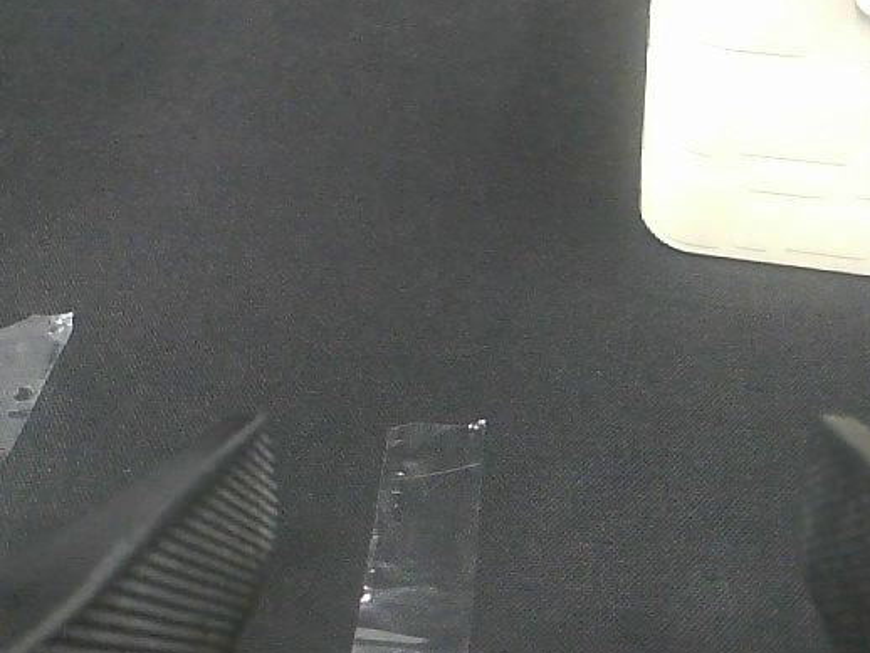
Lining the jaws up with the white bin @ 840,103 requires a translation of 127 millimeters right and 9 millimeters up.
From the lens, the white bin @ 840,103 is about 342 millimeters away.
